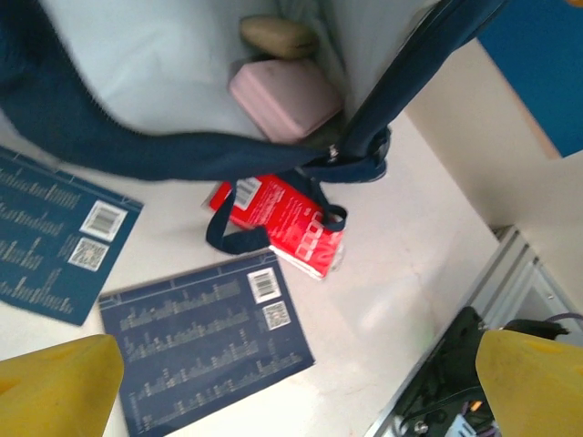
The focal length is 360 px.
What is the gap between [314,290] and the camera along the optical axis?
1.377 ft

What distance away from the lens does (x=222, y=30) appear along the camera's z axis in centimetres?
35.8

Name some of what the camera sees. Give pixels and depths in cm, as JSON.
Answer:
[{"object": "flat red printed packet", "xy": [283, 228], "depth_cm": 42.1}]

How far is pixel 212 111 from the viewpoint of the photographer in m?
0.327

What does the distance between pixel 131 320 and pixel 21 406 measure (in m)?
0.291

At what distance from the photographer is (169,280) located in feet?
1.156

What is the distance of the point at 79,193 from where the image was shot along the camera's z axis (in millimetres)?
339

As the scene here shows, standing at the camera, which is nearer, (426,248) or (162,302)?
(162,302)

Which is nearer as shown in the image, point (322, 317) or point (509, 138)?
point (322, 317)

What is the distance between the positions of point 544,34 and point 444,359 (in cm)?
45.1

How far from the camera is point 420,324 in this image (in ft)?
1.550

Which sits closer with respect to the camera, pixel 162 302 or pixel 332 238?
pixel 162 302

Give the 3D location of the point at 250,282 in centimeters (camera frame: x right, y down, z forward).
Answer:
(-4.5, 7.1, 38.4)

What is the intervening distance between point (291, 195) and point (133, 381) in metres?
0.255

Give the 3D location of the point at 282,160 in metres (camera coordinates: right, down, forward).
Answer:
(-0.007, -0.040, 0.260)

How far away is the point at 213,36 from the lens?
0.348 metres

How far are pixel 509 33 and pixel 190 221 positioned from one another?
0.506 m

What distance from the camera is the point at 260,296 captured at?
0.384 m
